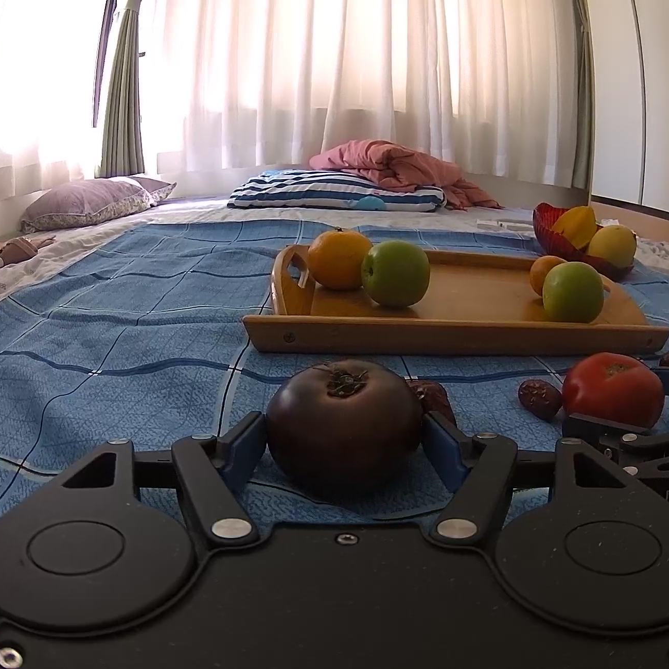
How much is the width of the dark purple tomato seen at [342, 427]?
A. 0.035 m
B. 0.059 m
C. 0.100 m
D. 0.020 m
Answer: B. 0.059 m
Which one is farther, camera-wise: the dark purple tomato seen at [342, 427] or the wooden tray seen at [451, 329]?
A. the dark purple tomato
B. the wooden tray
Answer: B. the wooden tray
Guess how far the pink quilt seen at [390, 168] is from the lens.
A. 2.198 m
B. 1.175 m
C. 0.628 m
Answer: B. 1.175 m
